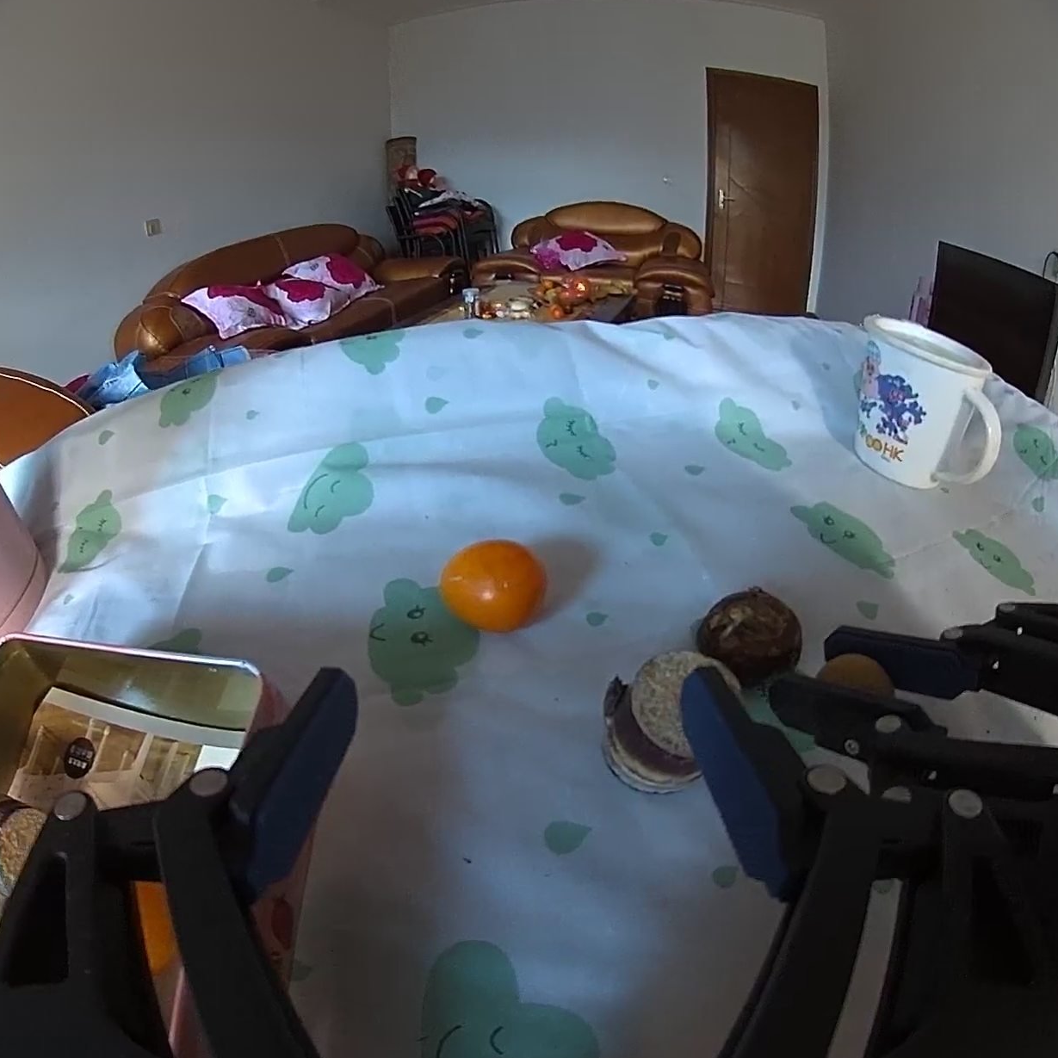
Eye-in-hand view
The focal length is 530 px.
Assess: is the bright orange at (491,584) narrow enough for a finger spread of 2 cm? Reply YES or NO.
NO
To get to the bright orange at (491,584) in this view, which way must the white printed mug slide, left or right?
left
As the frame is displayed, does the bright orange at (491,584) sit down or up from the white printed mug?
down
